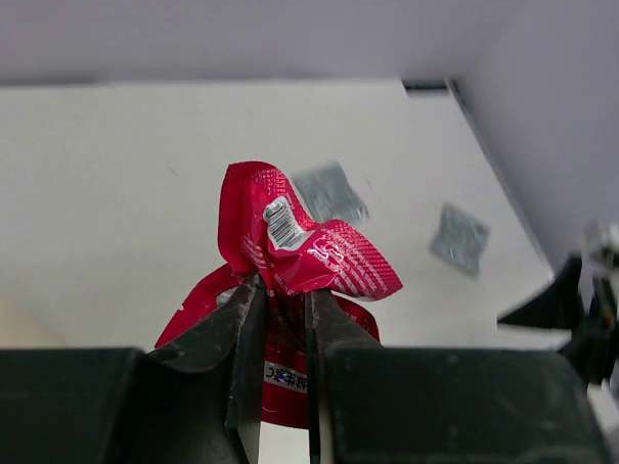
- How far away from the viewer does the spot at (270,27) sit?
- 630 millimetres.
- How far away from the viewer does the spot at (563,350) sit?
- 367 millimetres.
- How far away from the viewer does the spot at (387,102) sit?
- 779 millimetres.
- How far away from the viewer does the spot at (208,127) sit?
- 640 millimetres.
